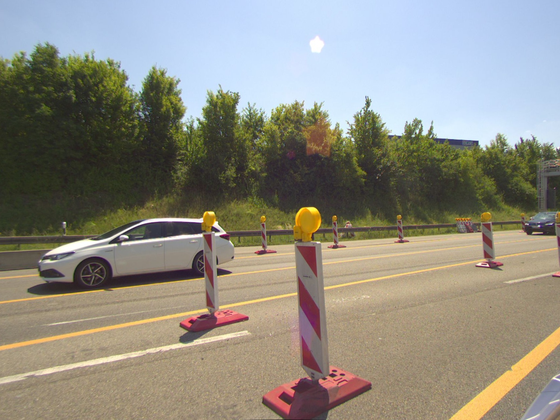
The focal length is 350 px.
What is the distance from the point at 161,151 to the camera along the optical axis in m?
25.6

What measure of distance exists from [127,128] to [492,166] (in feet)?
157

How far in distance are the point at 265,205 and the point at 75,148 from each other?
43.9 ft

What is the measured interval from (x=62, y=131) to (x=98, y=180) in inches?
137

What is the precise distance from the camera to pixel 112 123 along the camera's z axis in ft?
74.0

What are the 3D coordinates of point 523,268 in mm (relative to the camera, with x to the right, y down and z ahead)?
(6573, 1529, 9292)

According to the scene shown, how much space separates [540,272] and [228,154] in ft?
76.7

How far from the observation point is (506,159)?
48651mm

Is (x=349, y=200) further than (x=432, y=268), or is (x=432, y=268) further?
(x=349, y=200)

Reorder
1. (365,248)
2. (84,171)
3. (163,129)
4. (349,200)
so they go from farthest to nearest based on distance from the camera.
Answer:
(349,200) → (163,129) → (84,171) → (365,248)

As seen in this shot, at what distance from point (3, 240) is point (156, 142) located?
41.2 ft

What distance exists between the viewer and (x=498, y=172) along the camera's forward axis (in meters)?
47.4

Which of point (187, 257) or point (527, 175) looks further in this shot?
point (527, 175)

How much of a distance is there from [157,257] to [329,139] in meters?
25.2

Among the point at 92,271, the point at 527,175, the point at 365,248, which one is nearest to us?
the point at 92,271

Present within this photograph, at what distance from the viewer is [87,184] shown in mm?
21986

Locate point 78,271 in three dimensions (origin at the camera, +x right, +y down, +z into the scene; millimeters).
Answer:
(-4304, 1268, 7489)

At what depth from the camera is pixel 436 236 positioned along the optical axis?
76.4 ft

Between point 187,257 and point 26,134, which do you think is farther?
point 26,134

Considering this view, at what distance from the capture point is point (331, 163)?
1202 inches

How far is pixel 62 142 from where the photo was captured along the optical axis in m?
20.4

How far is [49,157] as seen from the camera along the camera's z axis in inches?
804

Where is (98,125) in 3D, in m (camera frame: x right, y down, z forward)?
(-11.84, -5.28, 22.79)
